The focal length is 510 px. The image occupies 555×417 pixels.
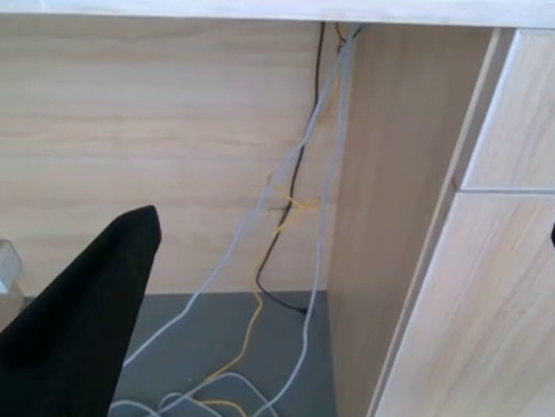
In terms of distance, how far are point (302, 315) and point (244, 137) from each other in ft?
1.592

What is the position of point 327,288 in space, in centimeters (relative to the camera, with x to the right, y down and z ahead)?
(12.4, 19.8, 125.7)

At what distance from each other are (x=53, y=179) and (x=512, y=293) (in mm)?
883

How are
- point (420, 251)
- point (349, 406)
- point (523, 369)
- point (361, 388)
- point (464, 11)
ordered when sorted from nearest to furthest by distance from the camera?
point (464, 11) < point (420, 251) < point (523, 369) < point (361, 388) < point (349, 406)

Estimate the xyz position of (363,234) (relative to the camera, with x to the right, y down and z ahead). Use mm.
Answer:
(128, 40, 762)

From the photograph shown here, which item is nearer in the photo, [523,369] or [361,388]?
[523,369]

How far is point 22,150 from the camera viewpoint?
101.3cm

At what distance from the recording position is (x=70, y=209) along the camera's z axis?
1115 millimetres

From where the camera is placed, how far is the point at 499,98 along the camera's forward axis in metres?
0.327

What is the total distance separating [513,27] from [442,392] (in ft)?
1.601

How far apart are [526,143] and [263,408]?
0.868 m

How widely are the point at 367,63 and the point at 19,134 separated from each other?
2.101 ft

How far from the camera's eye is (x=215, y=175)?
104.3 centimetres

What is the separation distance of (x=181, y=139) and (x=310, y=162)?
0.243m

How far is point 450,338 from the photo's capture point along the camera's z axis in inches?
21.28

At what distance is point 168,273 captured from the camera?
125.5 centimetres

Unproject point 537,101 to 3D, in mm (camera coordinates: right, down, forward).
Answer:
(167, -68, 329)

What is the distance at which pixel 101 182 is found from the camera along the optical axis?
1.064 meters

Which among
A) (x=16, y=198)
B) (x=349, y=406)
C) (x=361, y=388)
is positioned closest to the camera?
(x=361, y=388)

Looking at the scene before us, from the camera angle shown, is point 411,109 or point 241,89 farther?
point 241,89

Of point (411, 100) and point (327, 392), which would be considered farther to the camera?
point (327, 392)

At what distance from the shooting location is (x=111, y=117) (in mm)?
960

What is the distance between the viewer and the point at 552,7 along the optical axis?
284mm
